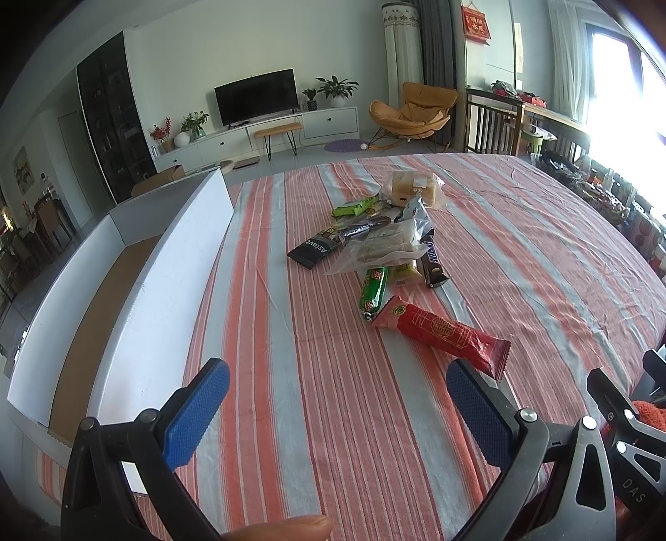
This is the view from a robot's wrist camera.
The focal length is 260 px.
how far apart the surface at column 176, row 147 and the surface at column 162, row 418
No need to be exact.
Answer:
3.16m
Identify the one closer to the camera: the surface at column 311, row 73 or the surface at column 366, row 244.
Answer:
The surface at column 366, row 244
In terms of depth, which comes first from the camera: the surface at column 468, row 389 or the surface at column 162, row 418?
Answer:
The surface at column 162, row 418
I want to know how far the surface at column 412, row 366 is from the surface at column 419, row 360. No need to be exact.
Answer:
0.01m
